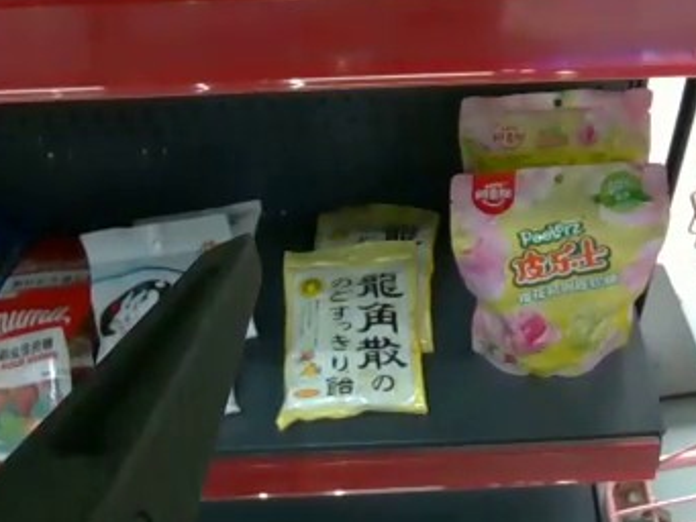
Please tell me the depth of the spot at x=62, y=335 as seen from the camera. Report lengths in mm.

Approximately 656mm.

From where this photo was taken, how far away is the spot at x=411, y=247 (mm)?

Approximately 687mm.

Taking the spot at x=550, y=465 as the closer one, how much farther is the spot at x=329, y=153 (mm)?

Approximately 151mm.

how far away is the spot at x=470, y=49 from the camera in this shot
Report lengths in mm.

Approximately 264mm.

